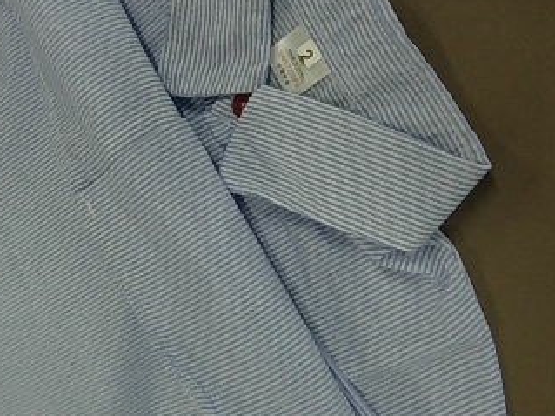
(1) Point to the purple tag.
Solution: Not visible.
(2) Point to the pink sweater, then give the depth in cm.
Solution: Pink sweater not found.
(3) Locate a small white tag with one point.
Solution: x=301, y=60
